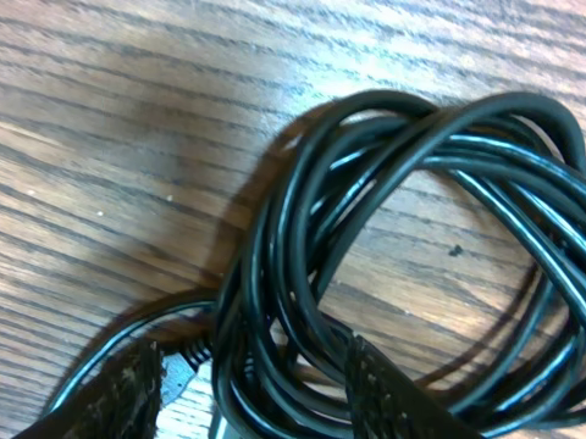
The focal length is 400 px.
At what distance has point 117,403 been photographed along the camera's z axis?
6.3 cm

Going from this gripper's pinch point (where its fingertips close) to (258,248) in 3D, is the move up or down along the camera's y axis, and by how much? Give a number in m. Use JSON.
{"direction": "up", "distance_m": 0.027}

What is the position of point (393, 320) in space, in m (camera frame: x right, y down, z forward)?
(0.031, 0.031, 0.125)

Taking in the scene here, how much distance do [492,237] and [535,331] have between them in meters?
0.04

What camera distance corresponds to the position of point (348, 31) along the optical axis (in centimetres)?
10.9

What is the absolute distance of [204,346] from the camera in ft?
0.36

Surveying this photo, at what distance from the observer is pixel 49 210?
4.05 inches

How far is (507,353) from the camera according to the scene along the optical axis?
0.13 meters

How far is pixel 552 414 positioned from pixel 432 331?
0.05 m

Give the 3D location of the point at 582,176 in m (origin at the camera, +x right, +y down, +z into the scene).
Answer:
(0.074, -0.011, 0.108)

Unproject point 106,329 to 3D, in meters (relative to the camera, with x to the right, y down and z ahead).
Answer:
(-0.054, 0.032, 0.110)

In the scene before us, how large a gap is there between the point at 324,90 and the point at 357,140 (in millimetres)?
22

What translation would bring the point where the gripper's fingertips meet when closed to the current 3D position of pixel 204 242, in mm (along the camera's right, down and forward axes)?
(-16, -27, 17)

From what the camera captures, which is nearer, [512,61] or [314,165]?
[314,165]

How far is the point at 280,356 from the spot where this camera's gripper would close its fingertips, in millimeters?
21

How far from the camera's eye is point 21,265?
0.10 metres

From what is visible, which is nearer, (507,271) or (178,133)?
(178,133)

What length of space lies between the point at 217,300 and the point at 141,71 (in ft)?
0.21

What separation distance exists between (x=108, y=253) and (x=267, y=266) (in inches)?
1.84

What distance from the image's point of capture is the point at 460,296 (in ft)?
0.42

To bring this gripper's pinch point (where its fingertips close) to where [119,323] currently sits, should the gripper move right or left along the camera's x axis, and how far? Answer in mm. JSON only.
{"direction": "left", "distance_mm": 41}

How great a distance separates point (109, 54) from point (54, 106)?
0.02 meters

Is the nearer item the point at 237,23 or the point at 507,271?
the point at 237,23

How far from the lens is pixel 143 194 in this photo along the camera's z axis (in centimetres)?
10.7

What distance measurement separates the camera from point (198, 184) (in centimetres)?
10.9
